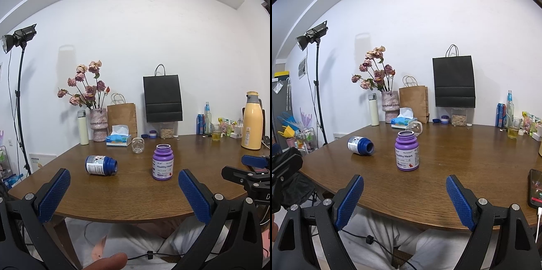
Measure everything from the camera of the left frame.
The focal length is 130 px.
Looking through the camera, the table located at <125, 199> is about 27.7cm away.
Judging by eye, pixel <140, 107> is 95.1cm from the camera.
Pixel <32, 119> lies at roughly 97.6cm from the camera.
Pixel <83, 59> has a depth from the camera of 87.7cm.
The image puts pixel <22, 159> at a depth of 105.8cm.
